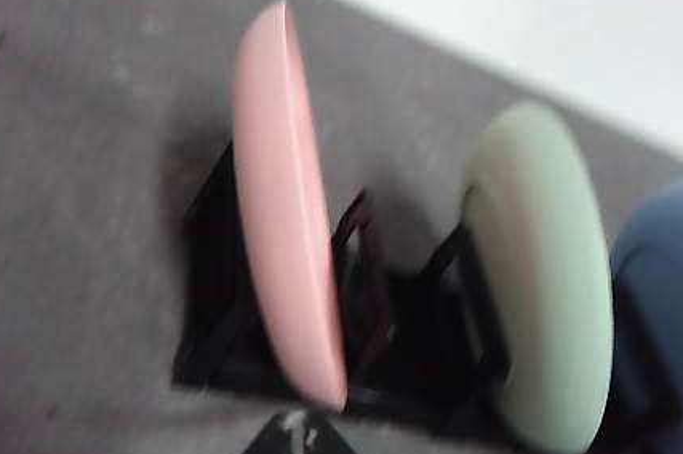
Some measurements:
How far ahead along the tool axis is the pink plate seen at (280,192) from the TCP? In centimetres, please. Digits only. 16.1
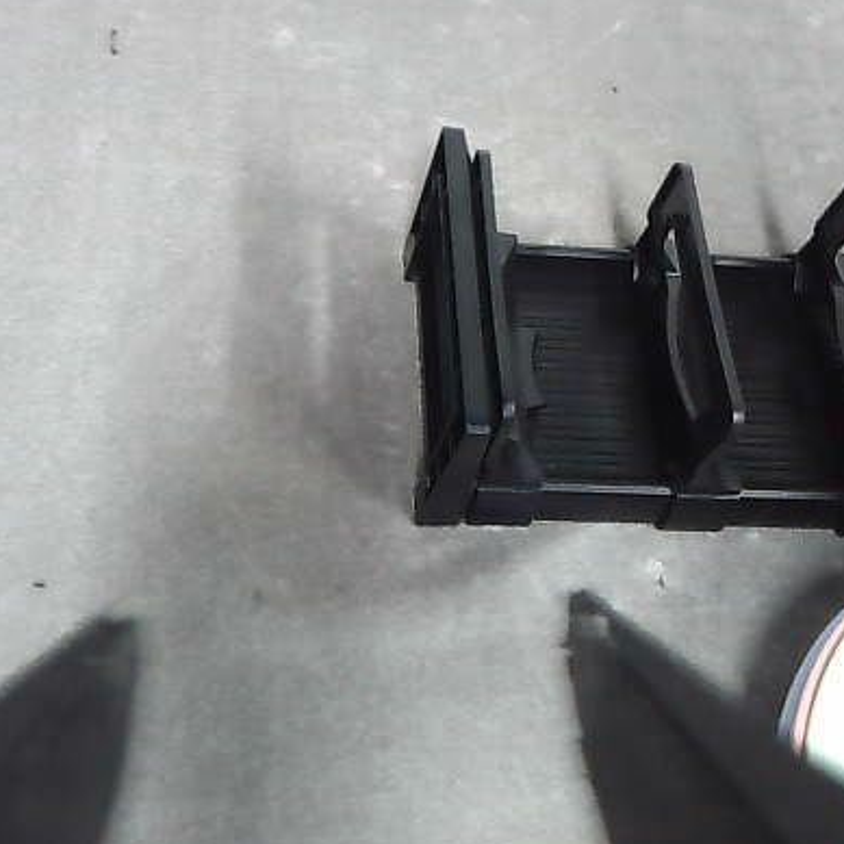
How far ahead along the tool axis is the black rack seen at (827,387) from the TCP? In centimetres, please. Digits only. 25.4
